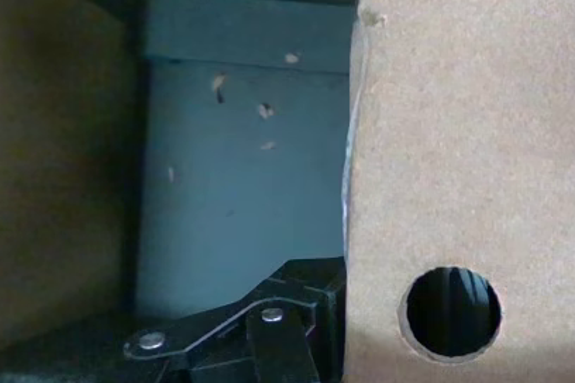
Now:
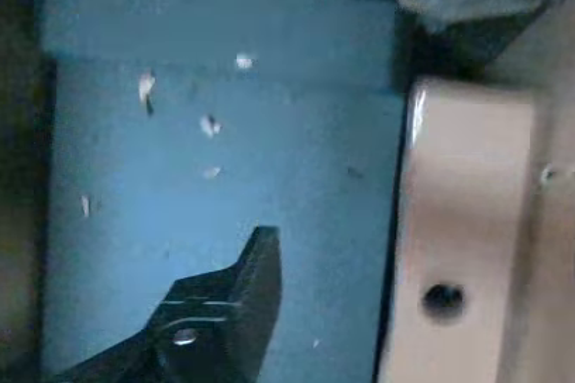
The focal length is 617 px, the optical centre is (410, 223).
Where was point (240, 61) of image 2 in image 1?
[288, 60]
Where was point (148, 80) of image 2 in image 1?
[219, 77]
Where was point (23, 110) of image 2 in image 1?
[123, 105]
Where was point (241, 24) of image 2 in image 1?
[289, 32]
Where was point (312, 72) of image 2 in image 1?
[342, 67]
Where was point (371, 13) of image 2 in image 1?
hidden
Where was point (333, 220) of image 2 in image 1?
hidden
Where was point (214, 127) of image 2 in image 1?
[269, 112]
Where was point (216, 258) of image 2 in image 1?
[269, 213]
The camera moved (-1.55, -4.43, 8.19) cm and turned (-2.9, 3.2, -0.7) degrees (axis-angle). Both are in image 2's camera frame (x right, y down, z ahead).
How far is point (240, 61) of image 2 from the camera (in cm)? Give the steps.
In image 1: (288, 60)
Lens distortion: small
Corrected for the turn = (288, 60) rotated by (2.9, -3.2, 0.7) degrees = (252, 22)
Parallax in y = 22 − 61 = -39 px
Pixels from centre = 22 − 223 = -201 px
Depth = (focal length × move down − pixels from centre × move ahead) ÷ parallax = (617 × (-4.43) − (-201) × 8.19) ÷ (-39) = (-2733.31 − (-1646.19)) ÷ (-39) = -1087.12 ÷ (-39) = 27.9 cm
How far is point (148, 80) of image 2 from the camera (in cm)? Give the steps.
In image 1: (219, 77)
Lens distortion: small
Corrected for the turn = (219, 77) rotated by (2.9, -3.2, 0.7) degrees = (180, 38)
Parallax in y = 38 − 80 = -42 px
Pixels from centre = 38 − 223 = -185 px
Depth = (focal length × move down − pixels from centre × move ahead) ÷ parallax = (617 × (-4.43) − (-185) × 8.19) ÷ (-42) = (-2733.31 − (-1515.15)) ÷ (-42) = -1218.16 ÷ (-42) = 29.0 cm
